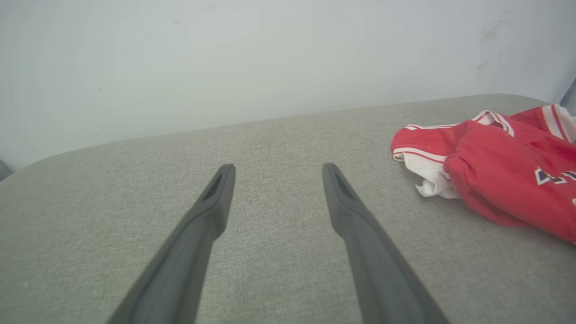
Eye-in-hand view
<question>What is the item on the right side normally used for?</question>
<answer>Wearing as clothing</answer>
<question>Tell me the distance between the surface at (153,203) and the surface at (340,218). (Unit: mm) Just the number.</question>
<answer>227</answer>
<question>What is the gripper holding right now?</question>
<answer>Nothing</answer>
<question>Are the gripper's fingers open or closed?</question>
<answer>Open</answer>
<question>If I'm looking through this camera, how far away is the garment at (504,180) (mm)? Just the number.</question>
<answer>171</answer>
<question>What distance separates the surface at (243,31) from the camera (mm)? Just the number.</question>
<answer>478</answer>
<question>How far does the surface at (375,121) sit from the garment at (504,180) (mm)? Just the number.</question>
<answer>224</answer>
